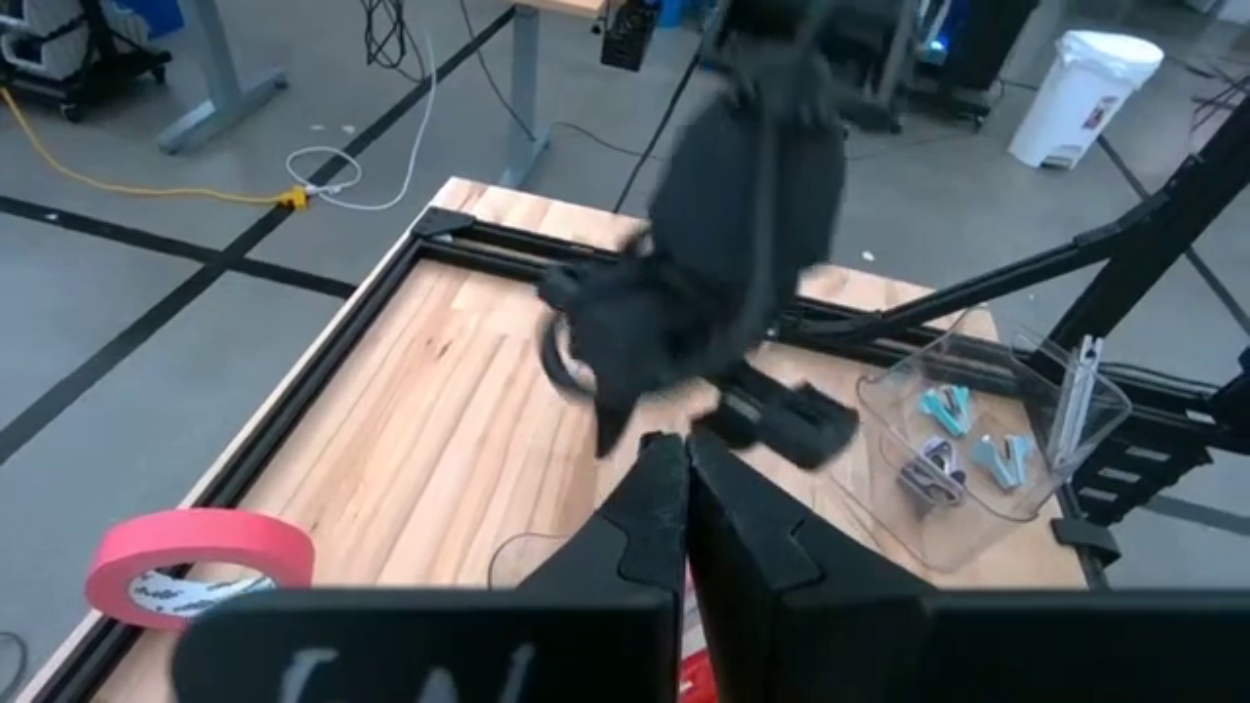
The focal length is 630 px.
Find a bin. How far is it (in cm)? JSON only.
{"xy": [1104, 67], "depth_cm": 298.1}
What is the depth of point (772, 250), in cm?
22.6
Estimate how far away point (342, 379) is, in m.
0.60
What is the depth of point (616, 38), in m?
1.97
